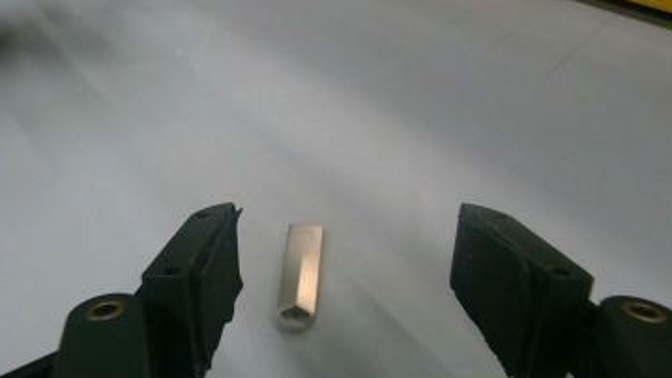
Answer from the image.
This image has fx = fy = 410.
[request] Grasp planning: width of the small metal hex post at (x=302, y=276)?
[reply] 0.012 metres
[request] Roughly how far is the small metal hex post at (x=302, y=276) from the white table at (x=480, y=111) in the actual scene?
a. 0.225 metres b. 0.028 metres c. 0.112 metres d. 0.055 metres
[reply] c.
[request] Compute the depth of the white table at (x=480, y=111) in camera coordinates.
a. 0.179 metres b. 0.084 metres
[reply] a.
